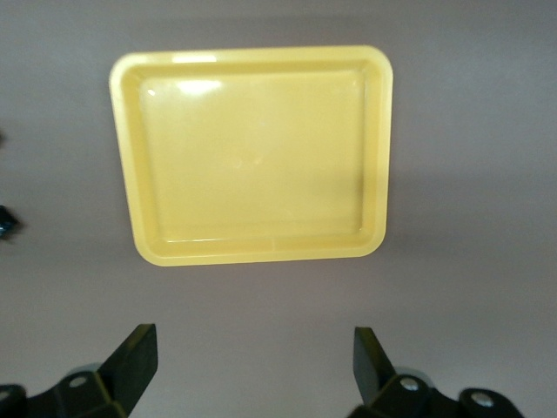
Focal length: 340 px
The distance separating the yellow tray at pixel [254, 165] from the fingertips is 0.310 metres.
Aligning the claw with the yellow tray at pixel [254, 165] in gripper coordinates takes 0.021 metres to the left and 0.085 metres up.
